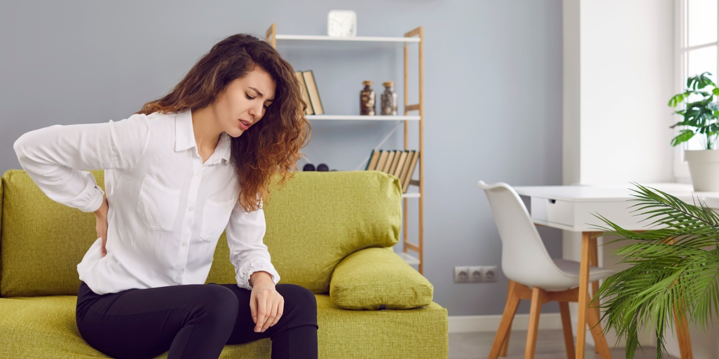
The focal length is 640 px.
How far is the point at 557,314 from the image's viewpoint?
10.6 feet

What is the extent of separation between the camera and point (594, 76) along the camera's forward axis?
3.04m

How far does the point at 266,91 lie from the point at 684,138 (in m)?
1.73

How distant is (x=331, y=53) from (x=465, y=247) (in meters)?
1.15

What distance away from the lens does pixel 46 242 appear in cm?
200

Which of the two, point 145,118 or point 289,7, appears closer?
point 145,118

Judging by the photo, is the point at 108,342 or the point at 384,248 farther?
the point at 384,248

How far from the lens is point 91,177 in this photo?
1.62 metres

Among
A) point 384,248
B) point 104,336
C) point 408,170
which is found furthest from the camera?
point 408,170

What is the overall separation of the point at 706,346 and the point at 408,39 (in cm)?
173

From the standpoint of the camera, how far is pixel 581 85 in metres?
3.03

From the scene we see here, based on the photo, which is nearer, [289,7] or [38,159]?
[38,159]

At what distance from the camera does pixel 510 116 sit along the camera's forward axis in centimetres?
316

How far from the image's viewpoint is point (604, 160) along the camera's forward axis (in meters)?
3.06

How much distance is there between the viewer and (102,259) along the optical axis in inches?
60.9

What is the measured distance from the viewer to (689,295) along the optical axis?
4.88 feet

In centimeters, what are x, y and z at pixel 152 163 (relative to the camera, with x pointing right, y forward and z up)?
(-49, 151, 4)

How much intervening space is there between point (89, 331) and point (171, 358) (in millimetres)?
286

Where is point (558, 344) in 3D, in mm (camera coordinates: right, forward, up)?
(905, 2904, -752)

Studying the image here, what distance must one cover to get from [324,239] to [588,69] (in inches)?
66.1

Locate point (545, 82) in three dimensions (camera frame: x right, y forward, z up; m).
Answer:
(0.93, 3.18, 0.48)

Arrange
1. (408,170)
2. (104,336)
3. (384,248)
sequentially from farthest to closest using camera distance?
(408,170)
(384,248)
(104,336)

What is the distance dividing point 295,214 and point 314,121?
979mm
